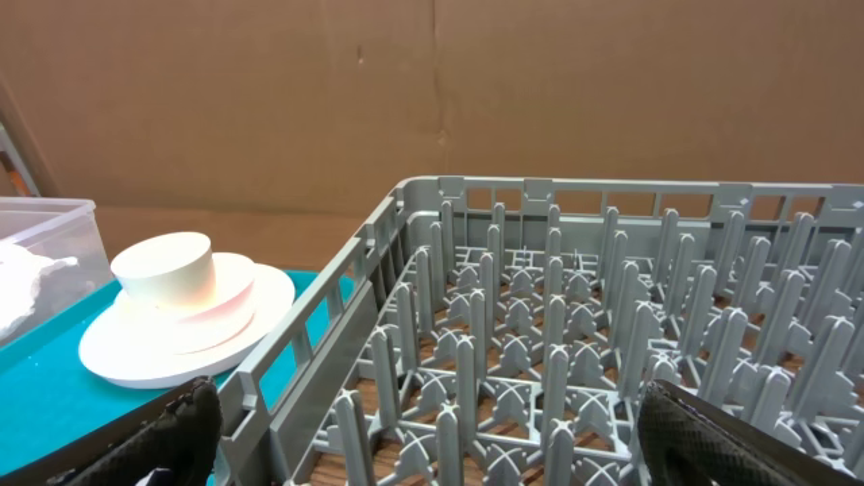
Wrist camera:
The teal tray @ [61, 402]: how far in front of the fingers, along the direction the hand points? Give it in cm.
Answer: 19.0 cm
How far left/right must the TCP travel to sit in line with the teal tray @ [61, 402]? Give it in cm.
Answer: Left: 29.7 cm
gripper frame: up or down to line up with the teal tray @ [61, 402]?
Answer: Down
